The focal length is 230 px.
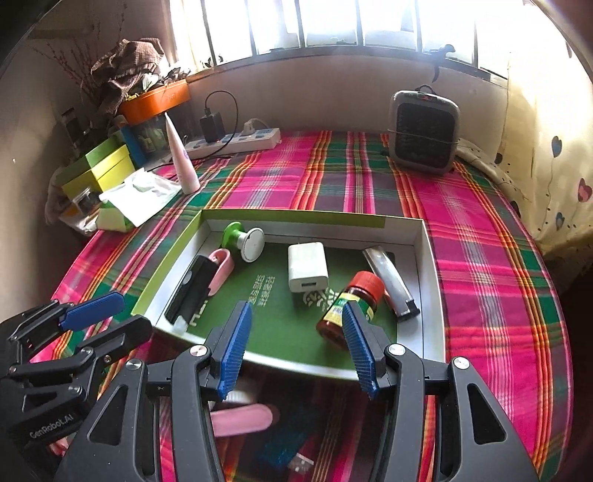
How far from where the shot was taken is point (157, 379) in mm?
63

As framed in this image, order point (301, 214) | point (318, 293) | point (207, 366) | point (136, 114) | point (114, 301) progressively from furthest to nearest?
point (136, 114), point (301, 214), point (318, 293), point (114, 301), point (207, 366)

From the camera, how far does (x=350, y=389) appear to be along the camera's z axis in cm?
13.6

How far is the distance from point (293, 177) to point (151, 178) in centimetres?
26.9

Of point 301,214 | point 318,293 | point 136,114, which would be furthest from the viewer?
point 136,114

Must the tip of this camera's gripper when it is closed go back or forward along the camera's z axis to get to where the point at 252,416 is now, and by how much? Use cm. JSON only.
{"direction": "back", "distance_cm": 1.9}

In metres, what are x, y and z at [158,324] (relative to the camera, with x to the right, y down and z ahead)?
(-0.131, 0.072, 0.183)

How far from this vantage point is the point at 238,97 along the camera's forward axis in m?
0.52

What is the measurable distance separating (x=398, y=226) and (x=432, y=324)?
100mm

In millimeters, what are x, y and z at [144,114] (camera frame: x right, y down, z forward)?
(-416, -371, 446)

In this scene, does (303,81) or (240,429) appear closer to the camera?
(240,429)

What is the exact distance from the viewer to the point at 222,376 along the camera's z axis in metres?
0.07

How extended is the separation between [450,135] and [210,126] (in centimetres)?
48.0

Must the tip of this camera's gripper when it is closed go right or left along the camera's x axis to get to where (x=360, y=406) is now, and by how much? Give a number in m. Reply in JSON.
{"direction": "right", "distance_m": 0.044}

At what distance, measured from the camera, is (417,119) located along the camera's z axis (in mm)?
270

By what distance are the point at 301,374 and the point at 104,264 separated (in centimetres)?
33.3

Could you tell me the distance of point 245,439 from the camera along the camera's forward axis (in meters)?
0.12

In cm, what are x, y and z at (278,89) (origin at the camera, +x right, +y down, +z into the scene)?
(-4.1, -40.7, 48.0)

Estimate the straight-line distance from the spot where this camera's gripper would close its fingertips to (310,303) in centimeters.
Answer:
6.0

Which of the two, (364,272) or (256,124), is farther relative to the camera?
(256,124)

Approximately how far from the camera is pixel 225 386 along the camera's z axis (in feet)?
0.22

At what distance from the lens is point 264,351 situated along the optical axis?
16.2 cm

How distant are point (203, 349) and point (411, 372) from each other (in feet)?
0.25

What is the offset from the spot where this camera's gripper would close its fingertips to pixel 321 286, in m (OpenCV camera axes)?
(0.021, -0.005, 0.061)

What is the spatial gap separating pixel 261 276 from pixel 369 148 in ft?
1.11

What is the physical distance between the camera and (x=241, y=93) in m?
0.51
